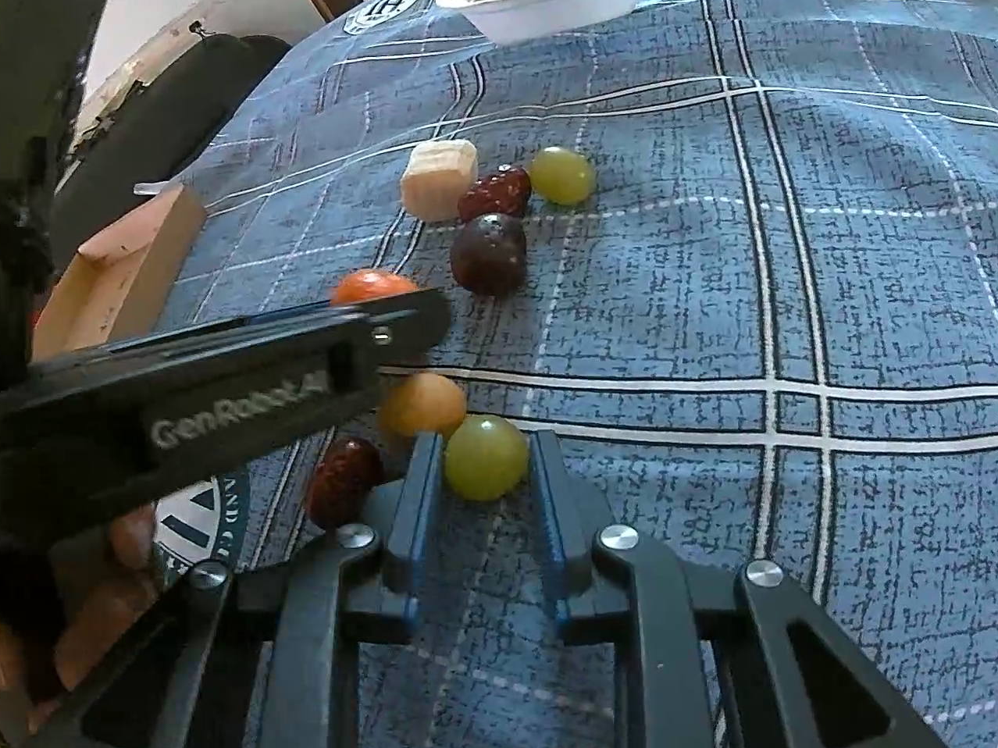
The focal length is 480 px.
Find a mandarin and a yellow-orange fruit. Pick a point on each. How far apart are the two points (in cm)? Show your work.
Mandarin: pixel (372, 284), depth: about 14.7 cm
Yellow-orange fruit: pixel (422, 402), depth: about 12.9 cm
Gap in the image plane: about 3.8 cm
Depth gap = 14.7 - 12.9 = 1.8 cm
Distance = sqrt(gap in the image plane^2 + depth gap^2) = sqrt(3.8^2 + 1.8^2) = 4.2 cm
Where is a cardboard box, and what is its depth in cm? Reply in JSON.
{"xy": [128, 265], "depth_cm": 36.3}
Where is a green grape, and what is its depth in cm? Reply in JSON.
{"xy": [486, 460], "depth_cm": 11.5}
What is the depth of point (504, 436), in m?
0.117
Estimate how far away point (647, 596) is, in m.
0.061
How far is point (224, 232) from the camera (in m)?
0.311
